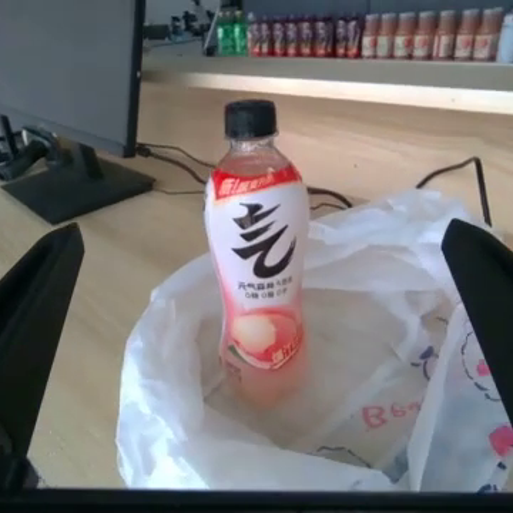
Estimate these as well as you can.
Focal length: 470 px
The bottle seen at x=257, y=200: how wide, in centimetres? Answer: 5.6cm
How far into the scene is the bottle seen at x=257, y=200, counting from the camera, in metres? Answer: 0.260m
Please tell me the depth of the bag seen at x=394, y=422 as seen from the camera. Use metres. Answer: 0.305m
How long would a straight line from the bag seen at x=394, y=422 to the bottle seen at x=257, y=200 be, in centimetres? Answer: 17.1cm
